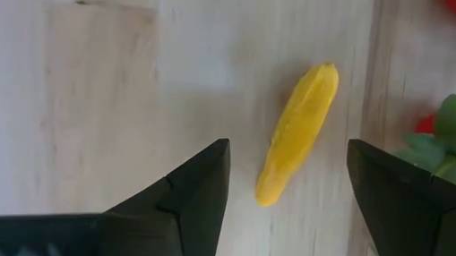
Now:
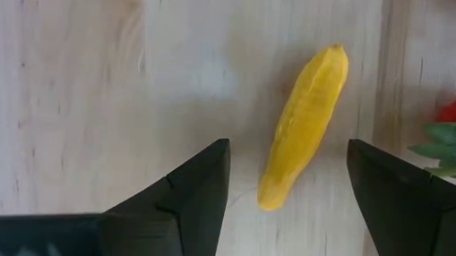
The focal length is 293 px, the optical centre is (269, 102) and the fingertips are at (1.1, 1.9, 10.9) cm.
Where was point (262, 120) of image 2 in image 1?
[261, 124]
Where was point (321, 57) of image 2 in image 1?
[314, 73]
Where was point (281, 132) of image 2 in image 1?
[278, 136]
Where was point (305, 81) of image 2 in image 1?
[299, 94]
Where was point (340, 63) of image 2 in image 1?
[331, 78]
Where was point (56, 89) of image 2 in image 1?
[77, 93]
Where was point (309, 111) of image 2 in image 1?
[303, 119]
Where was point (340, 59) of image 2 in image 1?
[332, 75]
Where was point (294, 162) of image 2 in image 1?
[288, 163]
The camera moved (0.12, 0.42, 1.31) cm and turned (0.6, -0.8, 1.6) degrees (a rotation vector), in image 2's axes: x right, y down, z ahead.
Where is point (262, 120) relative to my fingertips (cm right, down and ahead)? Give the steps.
Same point in image 1: (261, 124)
Lens distortion: small
Without the rotation = (261, 124) rotated by (-0.6, 0.8, -1.6) degrees = (266, 127)
Parallax in y = 127 - 120 = 7 px, too small to triangulate
Depth by eye ≈ 11.1 cm
Right of the camera = (x - centre x) × depth / focal length = (262 - 269) × 11.1 / 293 = -0.3 cm
Down from the camera = (y - centre y) × depth / focal length = (120 - 102) × 11.1 / 293 = 0.7 cm
From the fingertips = (right, down, depth) - fingertips = (-0.3, 0.7, 11.1) - (1.1, 1.9, 10.9) = (-1.4, -1.2, 0.2) cm
If I closed now, would that point be between the fingertips? maybe
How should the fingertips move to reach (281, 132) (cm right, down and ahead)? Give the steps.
Same point in image 1: (278, 136)
Lens distortion: small
Without the rotation = (278, 136) rotated by (-0.6, 0.8, -1.6) degrees = (283, 139)
Parallax in y = 139 - 132 = 7 px, too small to triangulate
Depth by eye ≈ 10.4 cm
Right of the camera = (x - centre x) × depth / focal length = (281 - 269) × 10.4 / 293 = 0.4 cm
Down from the camera = (y - centre y) × depth / focal length = (132 - 102) × 10.4 / 293 = 1.1 cm
From the fingertips = (right, down, depth) - fingertips = (0.4, 1.1, 10.4) - (1.1, 1.9, 10.9) = (-0.7, -0.8, -0.5) cm
If I closed now, would that point be between the fingertips? yes
